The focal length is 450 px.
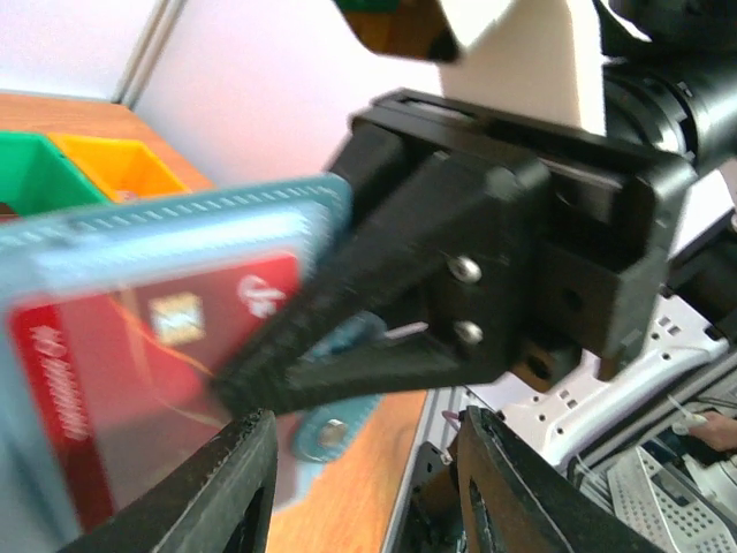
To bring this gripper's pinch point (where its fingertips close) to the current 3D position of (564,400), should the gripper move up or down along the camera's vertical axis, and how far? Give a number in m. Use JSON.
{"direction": "down", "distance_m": 0.082}

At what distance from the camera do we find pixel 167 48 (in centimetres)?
76.0

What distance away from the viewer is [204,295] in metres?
0.093

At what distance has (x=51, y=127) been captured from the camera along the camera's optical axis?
0.598m

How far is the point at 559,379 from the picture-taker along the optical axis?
12.2 cm

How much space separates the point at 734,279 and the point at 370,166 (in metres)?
0.386

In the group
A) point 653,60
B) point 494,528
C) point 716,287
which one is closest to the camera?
point 494,528

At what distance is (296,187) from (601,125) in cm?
7.7

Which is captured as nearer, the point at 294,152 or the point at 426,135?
the point at 426,135

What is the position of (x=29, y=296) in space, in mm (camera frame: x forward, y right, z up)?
(76, -57, -4)

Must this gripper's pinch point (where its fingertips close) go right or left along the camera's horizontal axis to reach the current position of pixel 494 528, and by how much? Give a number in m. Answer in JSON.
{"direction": "right", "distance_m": 0.022}

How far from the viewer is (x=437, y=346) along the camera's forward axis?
0.128 meters

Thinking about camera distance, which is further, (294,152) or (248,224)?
(294,152)

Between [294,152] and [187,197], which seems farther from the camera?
[294,152]

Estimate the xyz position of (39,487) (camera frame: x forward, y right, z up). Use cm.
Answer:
(9.3, -6.8, -4.5)

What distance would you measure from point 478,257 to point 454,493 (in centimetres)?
43.2

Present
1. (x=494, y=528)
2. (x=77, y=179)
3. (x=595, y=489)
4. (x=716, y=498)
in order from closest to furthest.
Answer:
(x=494, y=528) < (x=77, y=179) < (x=595, y=489) < (x=716, y=498)

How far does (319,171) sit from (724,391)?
69.6 centimetres

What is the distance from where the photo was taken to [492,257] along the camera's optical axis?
0.104 meters

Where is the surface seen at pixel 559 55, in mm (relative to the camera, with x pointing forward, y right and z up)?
(102, 44, 50)

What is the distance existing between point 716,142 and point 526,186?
93 mm

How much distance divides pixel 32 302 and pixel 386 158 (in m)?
0.085

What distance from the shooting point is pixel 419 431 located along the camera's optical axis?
61.4cm

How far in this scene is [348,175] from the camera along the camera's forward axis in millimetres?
123

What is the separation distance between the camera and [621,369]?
11.8 cm

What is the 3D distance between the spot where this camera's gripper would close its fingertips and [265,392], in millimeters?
27

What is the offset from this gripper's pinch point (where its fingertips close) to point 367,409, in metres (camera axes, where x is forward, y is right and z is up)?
(0.042, 0.000, -0.008)
